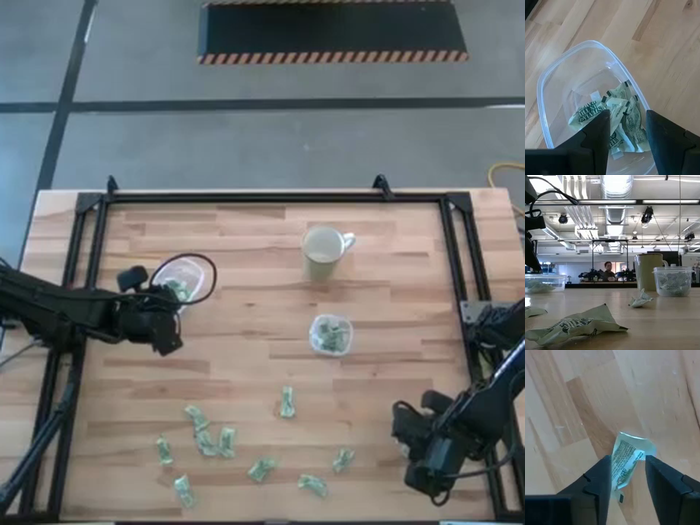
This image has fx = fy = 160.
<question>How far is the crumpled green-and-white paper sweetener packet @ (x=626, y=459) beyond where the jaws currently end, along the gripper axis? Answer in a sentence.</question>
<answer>Counting only the direction the gripper points, the crumpled green-and-white paper sweetener packet @ (x=626, y=459) is ahead of the jaw tips by 15 millimeters.</answer>
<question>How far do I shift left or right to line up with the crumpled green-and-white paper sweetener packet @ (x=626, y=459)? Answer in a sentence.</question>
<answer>To line the gripper up with the crumpled green-and-white paper sweetener packet @ (x=626, y=459), it needs to move 3 millimeters left.</answer>
